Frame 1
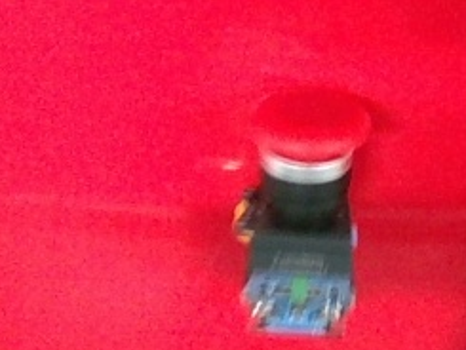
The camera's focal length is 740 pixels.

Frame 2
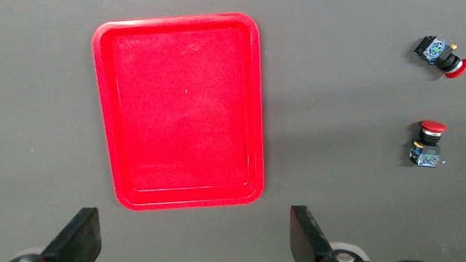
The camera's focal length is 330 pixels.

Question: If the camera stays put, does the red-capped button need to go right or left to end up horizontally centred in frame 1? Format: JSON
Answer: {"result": "left"}

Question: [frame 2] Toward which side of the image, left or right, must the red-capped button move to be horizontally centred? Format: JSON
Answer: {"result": "left"}

